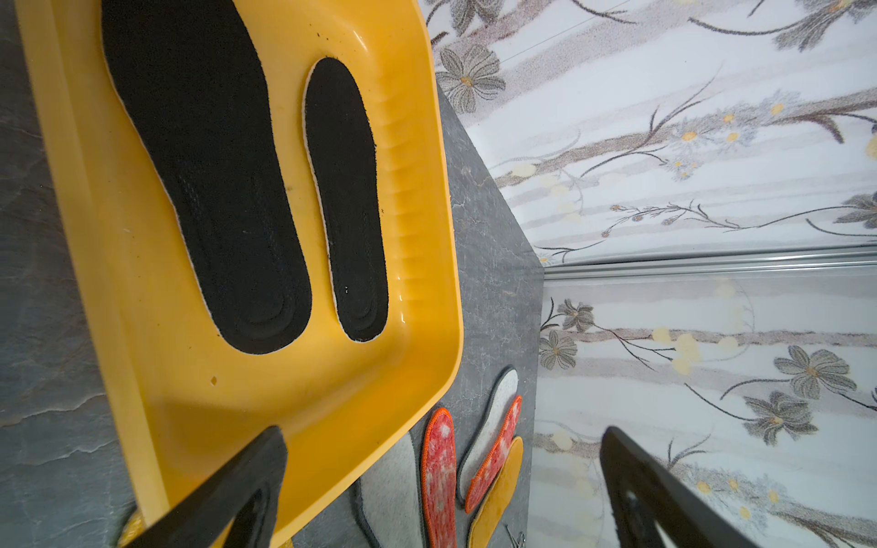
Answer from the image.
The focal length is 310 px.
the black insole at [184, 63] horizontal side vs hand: left
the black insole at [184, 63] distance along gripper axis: 144mm
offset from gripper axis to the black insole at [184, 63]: left by 150mm and up by 109mm
